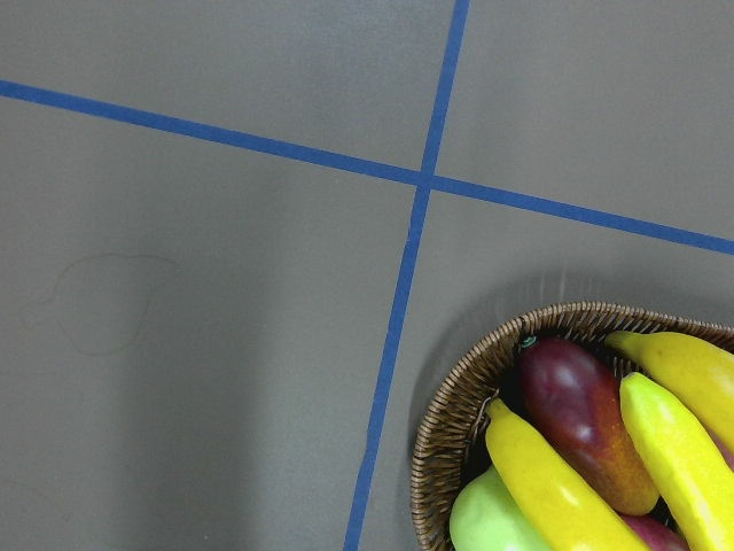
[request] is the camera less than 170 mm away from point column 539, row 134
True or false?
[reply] false
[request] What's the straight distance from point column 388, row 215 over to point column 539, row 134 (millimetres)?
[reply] 123 mm
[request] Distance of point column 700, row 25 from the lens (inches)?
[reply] 15.2 in
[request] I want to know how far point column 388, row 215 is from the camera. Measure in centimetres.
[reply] 37.1 cm
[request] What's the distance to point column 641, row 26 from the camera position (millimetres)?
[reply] 383 mm
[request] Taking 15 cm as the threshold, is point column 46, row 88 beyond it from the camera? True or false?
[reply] true
